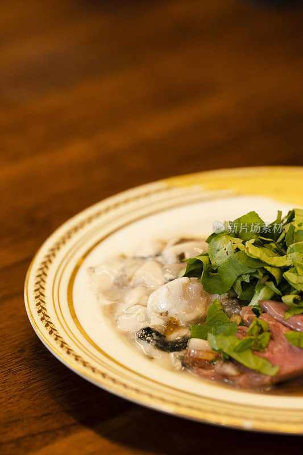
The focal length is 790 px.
> What is the distance between the camera and the watercress leaf located at (241, 355)? Tell me briefly.
Close to 45.4 cm.
> open gripper how much for the green leafy garnish located at (254, 260)? Tell me briefly.
Probably around 7.6 cm.
> Measure longest side of the watercress leaf located at (241, 355). Tell me briefly.
I'd put the watercress leaf located at (241, 355) at 4.5 cm.
> Estimate, in the real 3D scene, the distance from the watercress leaf located at (241, 355) to the green leafy garnish located at (254, 260). Tell me briefly.
It comes to 6.7 cm.
